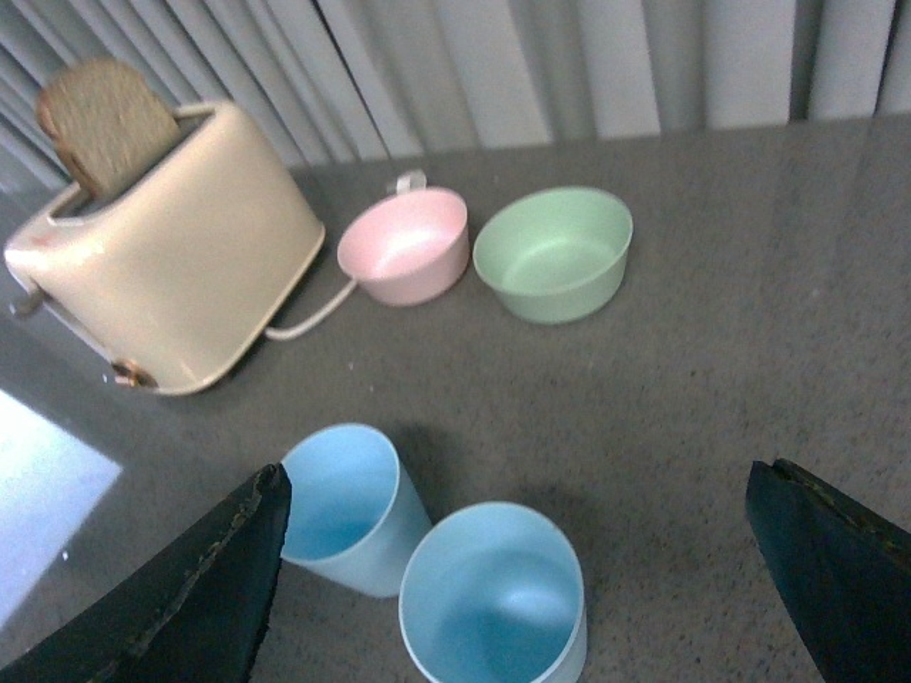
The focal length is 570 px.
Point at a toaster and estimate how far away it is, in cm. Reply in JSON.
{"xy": [168, 276], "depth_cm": 42.7}
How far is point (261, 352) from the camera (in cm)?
50.9
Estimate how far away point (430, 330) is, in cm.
45.7
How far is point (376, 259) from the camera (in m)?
0.523
